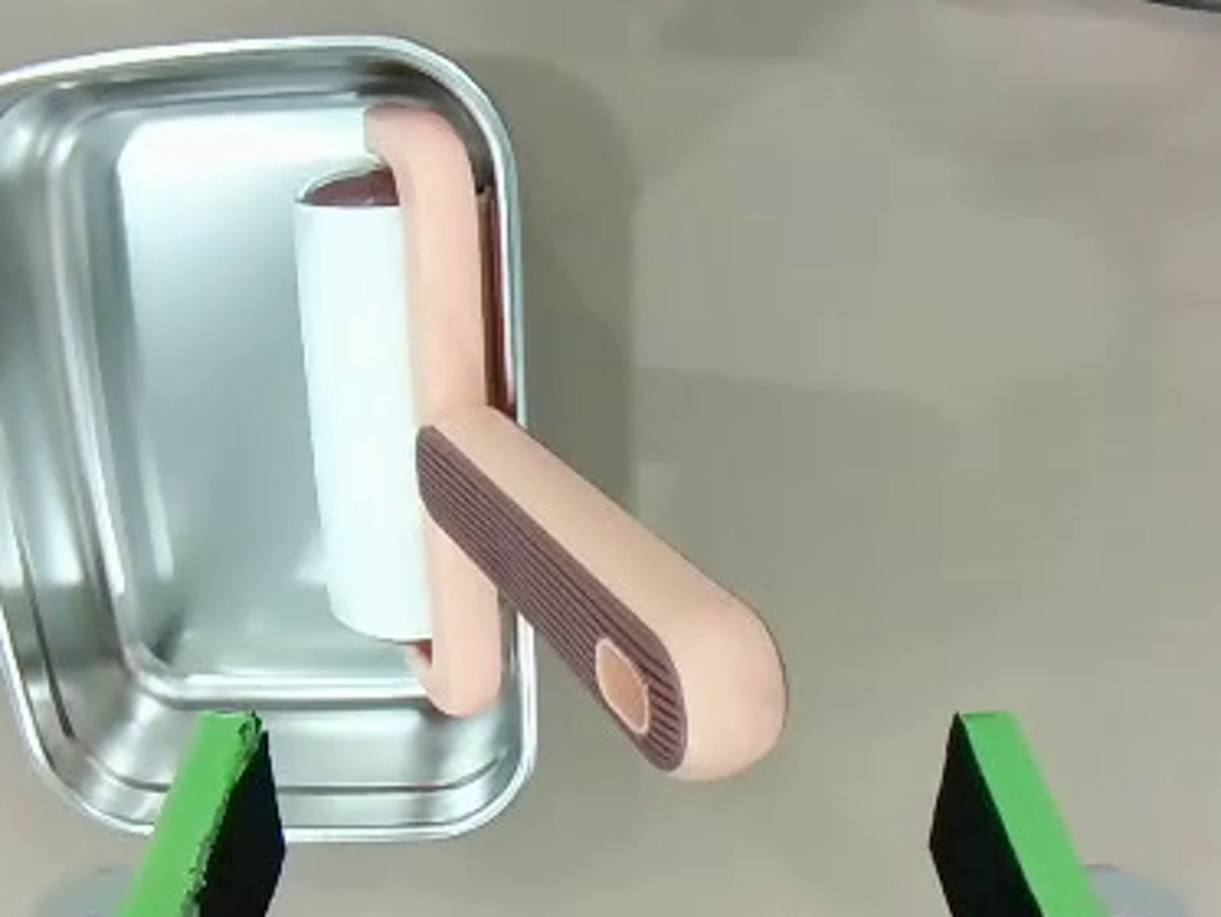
In the photo, is the handle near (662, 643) right or left of the white roll?
Answer: Right.
The handle is where the roller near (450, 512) has to end up. Which way does it move, left or right?
Answer: Right.
Going by the picture alone, is the roller up or down from the white roll? One word.
Answer: Down.
Which way does the handle have to go in the picture to reach the white roll? Up or down?
Answer: Up.
In terms of distance from the camera, is the handle closer or farther than the white roll?
Answer: Closer.
